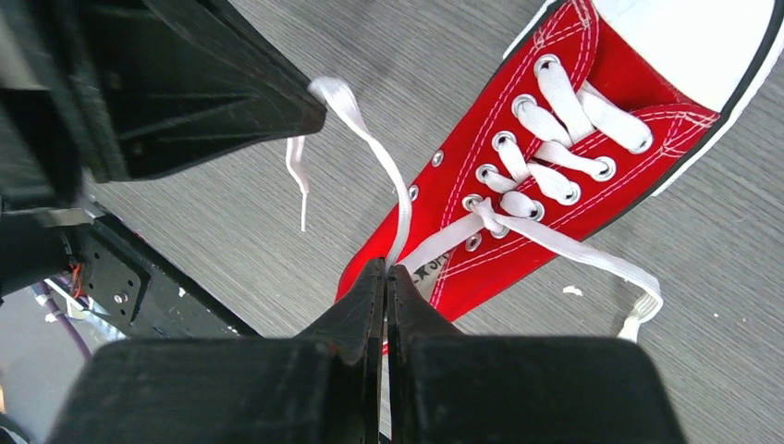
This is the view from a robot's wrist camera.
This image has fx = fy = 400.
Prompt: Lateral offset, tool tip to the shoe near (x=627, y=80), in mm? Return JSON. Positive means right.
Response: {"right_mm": 90}

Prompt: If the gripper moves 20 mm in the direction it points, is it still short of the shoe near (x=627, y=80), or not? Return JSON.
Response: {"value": true}

